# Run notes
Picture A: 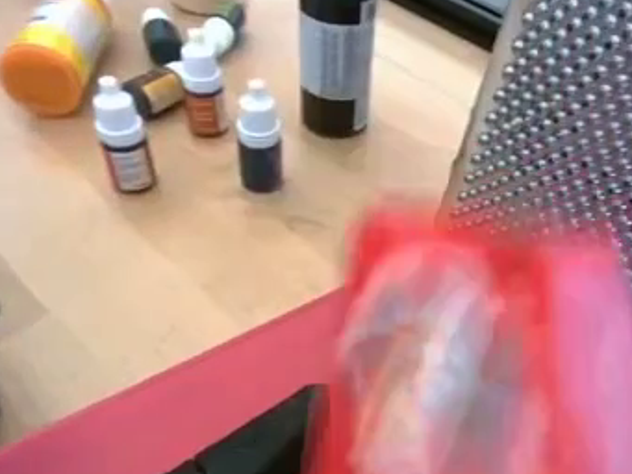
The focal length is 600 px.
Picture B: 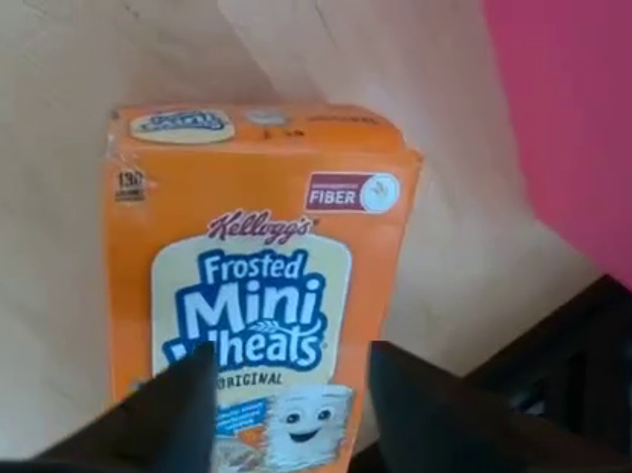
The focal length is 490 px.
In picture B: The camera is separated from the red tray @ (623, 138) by 3.9in.
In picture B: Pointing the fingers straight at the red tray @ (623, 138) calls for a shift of 2.6in to the right and 1.9in up.
